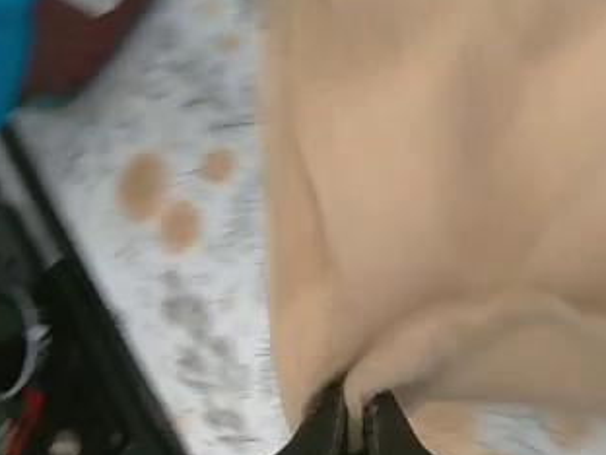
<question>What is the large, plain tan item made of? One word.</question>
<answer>Fabric</answer>
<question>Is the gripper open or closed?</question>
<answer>The gripper looks closed, pinching a fold of material.</answer>
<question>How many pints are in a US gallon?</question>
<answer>Eight pints</answer>
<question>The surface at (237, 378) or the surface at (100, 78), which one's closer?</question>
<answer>The surface at (237, 378)</answer>
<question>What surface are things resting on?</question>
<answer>They are on a whitish surface patterned with orange-tan spots and grey marks.</answer>
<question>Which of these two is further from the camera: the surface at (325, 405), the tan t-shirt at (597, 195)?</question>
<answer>The tan t-shirt at (597, 195)</answer>
